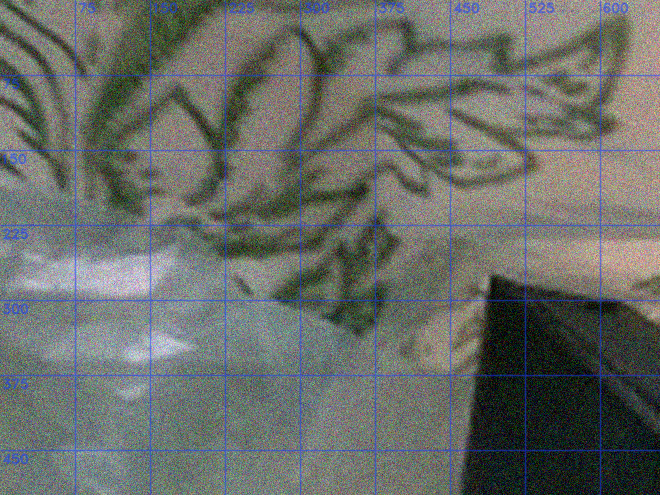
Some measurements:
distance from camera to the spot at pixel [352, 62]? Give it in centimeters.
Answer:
Roughly 8.6cm
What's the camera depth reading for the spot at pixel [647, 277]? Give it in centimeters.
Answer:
Roughly 10.4cm
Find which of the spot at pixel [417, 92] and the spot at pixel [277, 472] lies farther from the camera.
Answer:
The spot at pixel [277, 472]
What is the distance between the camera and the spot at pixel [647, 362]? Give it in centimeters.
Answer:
Roughly 8.8cm
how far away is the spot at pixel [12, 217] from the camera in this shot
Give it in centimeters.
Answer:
Roughly 9.4cm
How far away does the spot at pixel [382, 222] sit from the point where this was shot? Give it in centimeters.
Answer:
Roughly 9.5cm
